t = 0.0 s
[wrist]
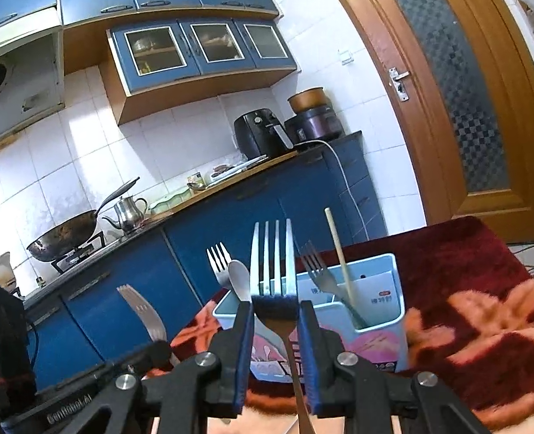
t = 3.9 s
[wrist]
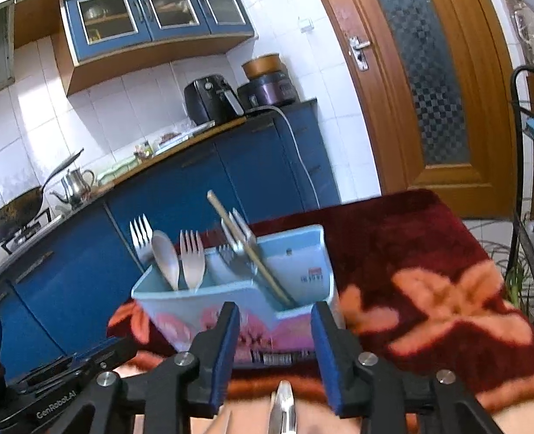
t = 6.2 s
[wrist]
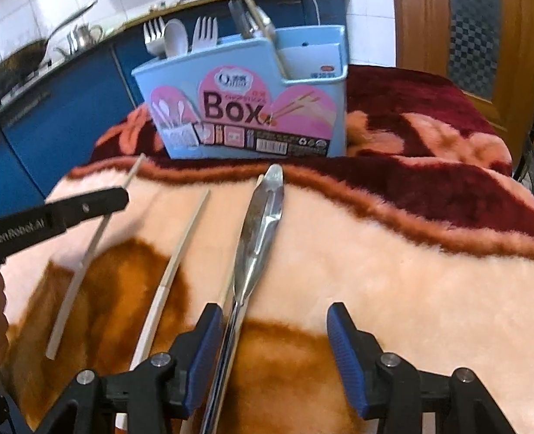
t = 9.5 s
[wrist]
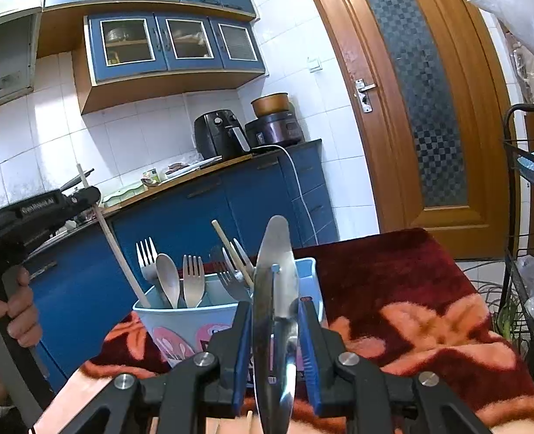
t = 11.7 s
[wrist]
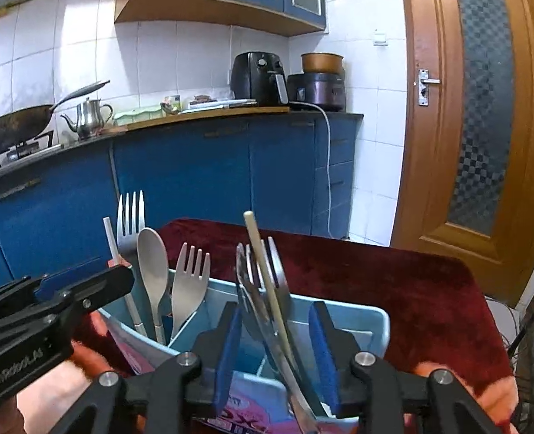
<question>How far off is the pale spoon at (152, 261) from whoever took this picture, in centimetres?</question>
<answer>18.3</answer>
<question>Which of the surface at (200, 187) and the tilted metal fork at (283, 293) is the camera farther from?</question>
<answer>surface at (200, 187)</answer>
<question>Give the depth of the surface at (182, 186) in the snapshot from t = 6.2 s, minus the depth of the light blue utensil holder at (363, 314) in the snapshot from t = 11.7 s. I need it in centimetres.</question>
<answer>7.5</answer>
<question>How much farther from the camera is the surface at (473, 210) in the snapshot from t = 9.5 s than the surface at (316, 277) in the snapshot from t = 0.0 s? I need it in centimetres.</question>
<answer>80.9</answer>
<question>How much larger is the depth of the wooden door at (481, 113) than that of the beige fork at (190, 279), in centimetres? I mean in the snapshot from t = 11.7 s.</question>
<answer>65.9</answer>
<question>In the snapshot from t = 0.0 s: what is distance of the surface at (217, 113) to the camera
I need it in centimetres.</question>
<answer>151.4</answer>
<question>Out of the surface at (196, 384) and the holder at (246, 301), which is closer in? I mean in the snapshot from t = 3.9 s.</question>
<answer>surface at (196, 384)</answer>
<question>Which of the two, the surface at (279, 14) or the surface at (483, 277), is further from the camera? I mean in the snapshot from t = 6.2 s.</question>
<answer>surface at (279, 14)</answer>
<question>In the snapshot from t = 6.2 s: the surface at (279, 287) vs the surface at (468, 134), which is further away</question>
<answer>surface at (468, 134)</answer>
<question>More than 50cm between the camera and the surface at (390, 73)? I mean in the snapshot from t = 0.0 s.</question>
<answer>Yep</answer>
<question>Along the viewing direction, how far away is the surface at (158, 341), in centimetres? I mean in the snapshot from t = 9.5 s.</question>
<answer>24.8</answer>
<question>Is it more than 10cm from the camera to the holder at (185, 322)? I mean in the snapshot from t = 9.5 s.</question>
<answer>Yep</answer>
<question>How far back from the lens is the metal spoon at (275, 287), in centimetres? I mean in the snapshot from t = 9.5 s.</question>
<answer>12.1</answer>
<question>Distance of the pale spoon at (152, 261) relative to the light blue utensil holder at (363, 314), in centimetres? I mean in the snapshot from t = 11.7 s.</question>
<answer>15.1</answer>
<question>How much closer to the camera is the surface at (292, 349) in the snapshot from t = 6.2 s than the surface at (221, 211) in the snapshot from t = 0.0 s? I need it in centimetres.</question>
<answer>79.2</answer>
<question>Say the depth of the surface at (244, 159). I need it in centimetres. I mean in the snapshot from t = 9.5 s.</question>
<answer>108.4</answer>
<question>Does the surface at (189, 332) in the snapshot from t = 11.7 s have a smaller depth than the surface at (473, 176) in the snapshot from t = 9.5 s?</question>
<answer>Yep</answer>
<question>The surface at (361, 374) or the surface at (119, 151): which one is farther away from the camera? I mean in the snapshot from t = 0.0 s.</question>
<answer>surface at (119, 151)</answer>
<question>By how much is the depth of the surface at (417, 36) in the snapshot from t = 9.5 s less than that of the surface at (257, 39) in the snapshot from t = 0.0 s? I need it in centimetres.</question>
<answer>42.5</answer>
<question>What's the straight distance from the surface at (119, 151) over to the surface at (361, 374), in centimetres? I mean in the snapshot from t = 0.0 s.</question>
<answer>138.5</answer>
